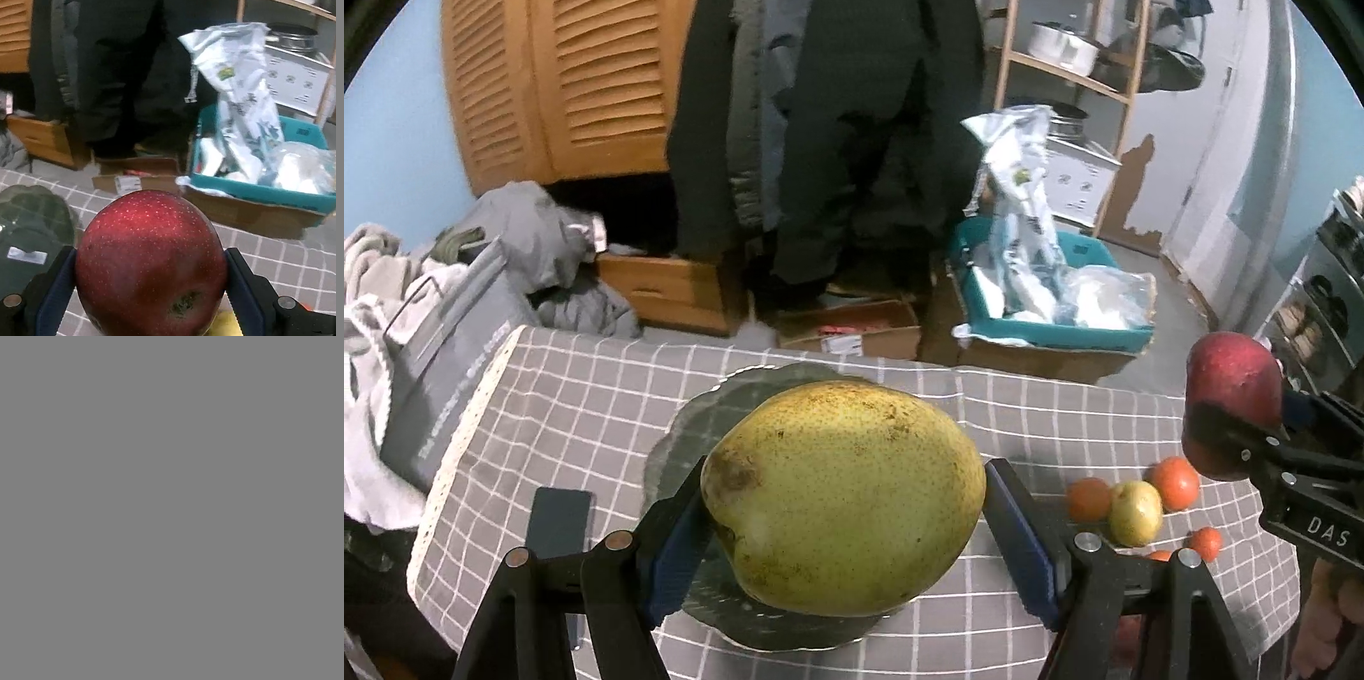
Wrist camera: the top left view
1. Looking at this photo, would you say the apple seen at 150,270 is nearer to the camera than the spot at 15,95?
Yep.
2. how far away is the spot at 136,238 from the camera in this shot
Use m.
Approx. 0.085 meters.
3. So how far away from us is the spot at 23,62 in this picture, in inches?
Approx. 26.5 inches.
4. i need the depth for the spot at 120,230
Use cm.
Approx. 8.9 centimeters.
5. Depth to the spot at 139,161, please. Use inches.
Approx. 33.0 inches.
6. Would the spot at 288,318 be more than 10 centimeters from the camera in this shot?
Nope.
